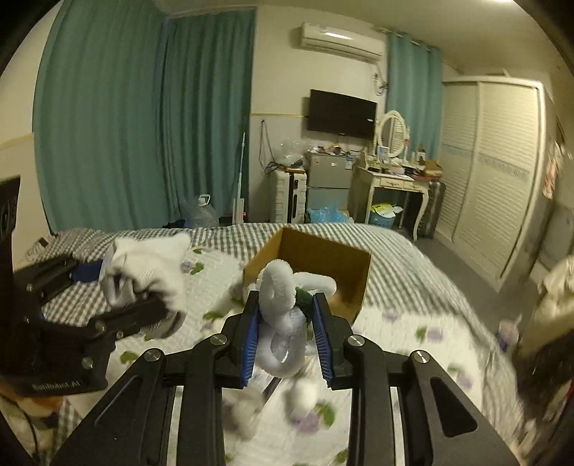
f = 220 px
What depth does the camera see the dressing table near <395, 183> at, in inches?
74.8 in
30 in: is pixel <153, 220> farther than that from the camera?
Yes
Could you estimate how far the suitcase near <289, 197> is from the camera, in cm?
189.1 cm
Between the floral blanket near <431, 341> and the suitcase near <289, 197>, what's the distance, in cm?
166.5 cm
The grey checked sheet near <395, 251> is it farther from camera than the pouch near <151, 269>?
Yes
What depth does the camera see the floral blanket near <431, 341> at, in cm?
35.4 cm
